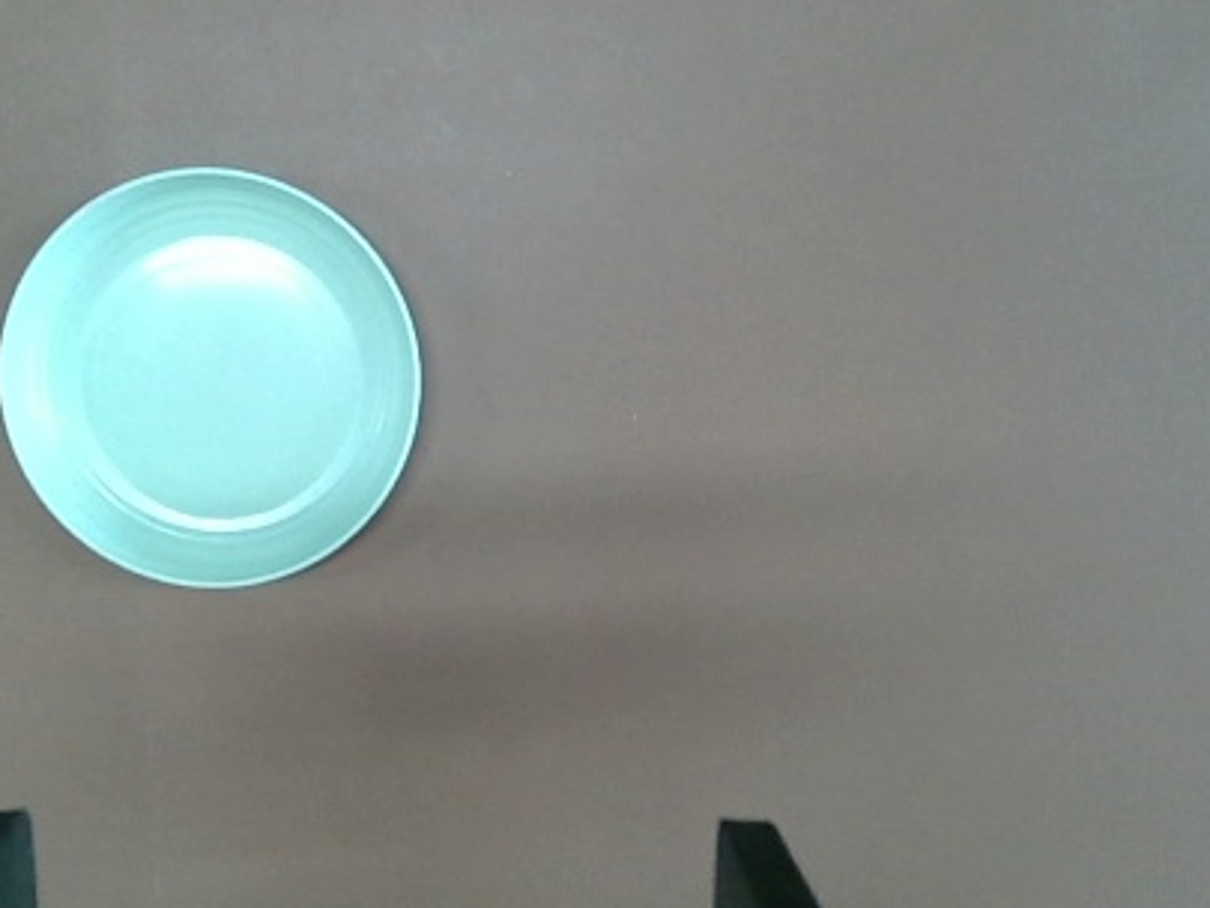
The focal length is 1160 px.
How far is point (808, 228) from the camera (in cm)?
55.9
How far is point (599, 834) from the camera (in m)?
0.60
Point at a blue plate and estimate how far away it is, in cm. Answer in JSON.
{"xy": [210, 356], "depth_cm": 56.3}
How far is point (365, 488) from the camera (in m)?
0.55
